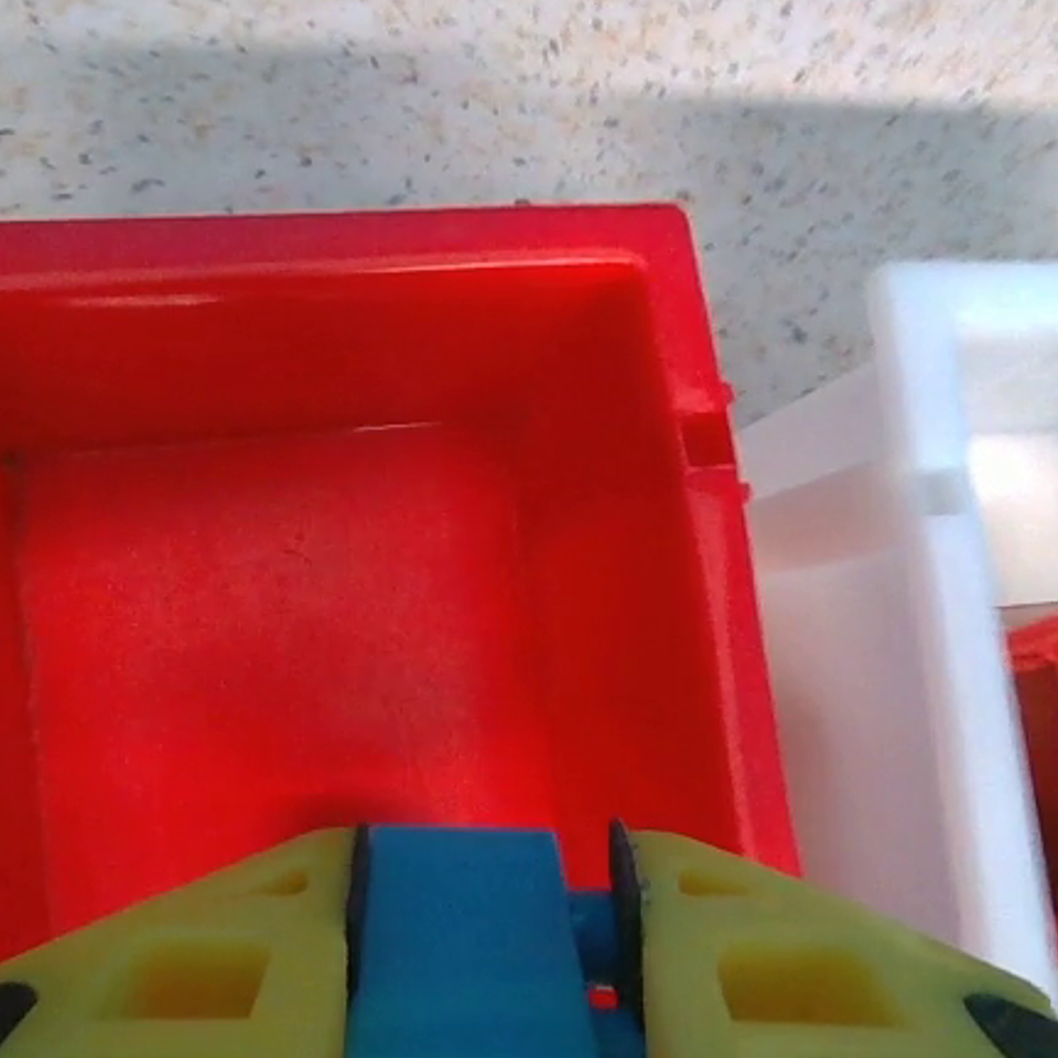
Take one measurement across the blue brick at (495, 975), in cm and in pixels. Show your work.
Physical span ≈ 1.5 cm
Edge pixels: (352, 975), (585, 975)
Apparent span = 585 - 352 = 233 px
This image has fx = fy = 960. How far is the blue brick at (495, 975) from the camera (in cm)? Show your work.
Distance from the camera = focal length × physical span / apparent span = 960 × 1.5 / 233 = 6.2 cm
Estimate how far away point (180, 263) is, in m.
0.118
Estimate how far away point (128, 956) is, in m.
0.065
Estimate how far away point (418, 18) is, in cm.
21.6
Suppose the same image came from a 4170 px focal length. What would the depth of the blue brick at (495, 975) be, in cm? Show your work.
Distance from the camera = focal length × physical span / apparent span = 4170 × 1.5 / 233 = 26.8 cm
